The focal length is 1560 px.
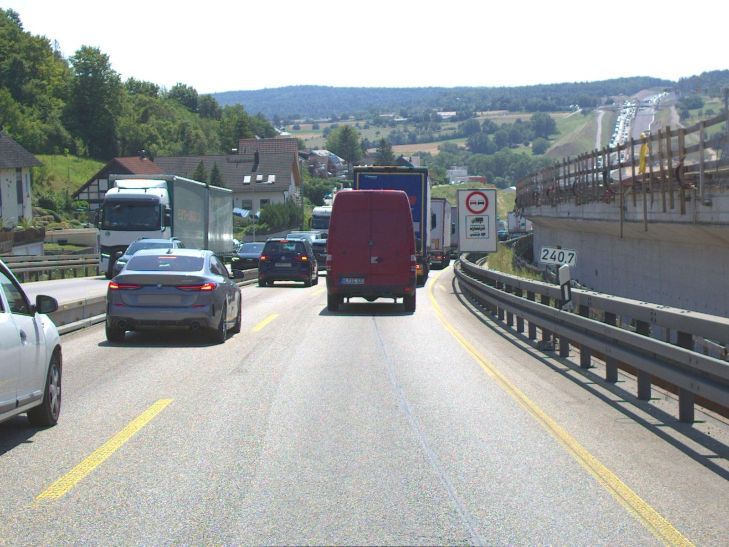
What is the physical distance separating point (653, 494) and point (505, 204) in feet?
129

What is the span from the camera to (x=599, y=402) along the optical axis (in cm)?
1532

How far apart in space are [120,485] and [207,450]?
173 cm

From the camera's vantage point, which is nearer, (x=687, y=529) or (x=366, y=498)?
(x=687, y=529)

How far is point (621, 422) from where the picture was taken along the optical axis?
13607 mm

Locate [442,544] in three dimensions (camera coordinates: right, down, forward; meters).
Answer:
(0.40, 1.39, 8.05)

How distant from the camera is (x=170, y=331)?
918 inches

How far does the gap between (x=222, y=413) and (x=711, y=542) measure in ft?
22.0

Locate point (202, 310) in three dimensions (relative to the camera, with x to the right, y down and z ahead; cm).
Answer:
(-232, 53, 2230)

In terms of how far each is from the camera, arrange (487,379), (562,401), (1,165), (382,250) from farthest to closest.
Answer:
(1,165)
(382,250)
(487,379)
(562,401)

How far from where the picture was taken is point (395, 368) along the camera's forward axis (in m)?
19.2

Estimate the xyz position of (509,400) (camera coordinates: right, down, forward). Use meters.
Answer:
(1.43, 1.25, 15.36)

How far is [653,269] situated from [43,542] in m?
42.7

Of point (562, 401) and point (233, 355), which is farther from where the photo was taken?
point (233, 355)

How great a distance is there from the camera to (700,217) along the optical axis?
36038 millimetres

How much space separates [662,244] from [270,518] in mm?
39642

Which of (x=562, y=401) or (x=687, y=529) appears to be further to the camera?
(x=562, y=401)

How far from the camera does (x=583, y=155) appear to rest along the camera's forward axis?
57.9m

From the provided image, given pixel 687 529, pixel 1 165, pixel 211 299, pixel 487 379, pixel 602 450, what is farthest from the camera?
pixel 1 165

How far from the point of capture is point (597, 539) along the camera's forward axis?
8.22 metres

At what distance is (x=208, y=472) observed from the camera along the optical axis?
10489 mm

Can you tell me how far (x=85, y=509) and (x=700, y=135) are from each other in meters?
28.4

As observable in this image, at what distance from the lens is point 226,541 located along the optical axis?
8036 millimetres
